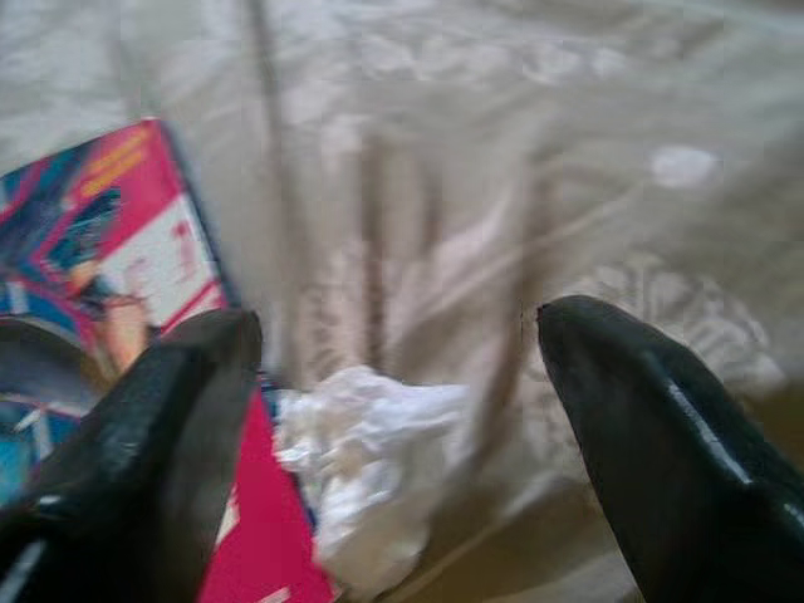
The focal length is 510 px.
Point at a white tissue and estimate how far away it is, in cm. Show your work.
Position in the image: (367, 442)
Edges: (284, 467), (441, 498)
Size in pixels = √((441 − 284)² + (498 − 467)²) = 160 px
Real size ≈ 4.6 cm
Distance = focal length × real size ÷ size in pixels = 510 × 4.6 ÷ 160 = 14.7 cm
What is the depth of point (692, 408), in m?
0.062
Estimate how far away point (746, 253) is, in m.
0.173
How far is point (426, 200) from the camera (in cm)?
19.2
